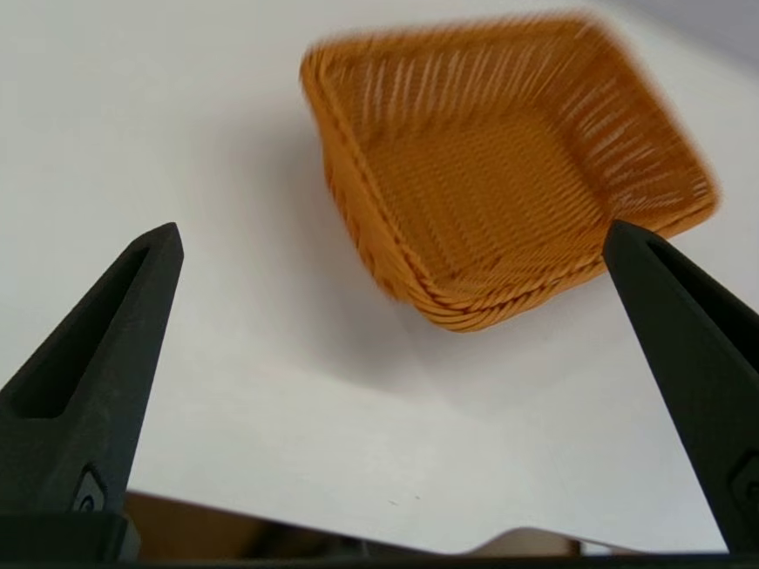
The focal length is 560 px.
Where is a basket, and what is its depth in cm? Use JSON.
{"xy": [500, 160], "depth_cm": 44.7}
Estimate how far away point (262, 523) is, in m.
0.306
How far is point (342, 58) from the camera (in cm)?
33.9
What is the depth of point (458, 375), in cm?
37.1
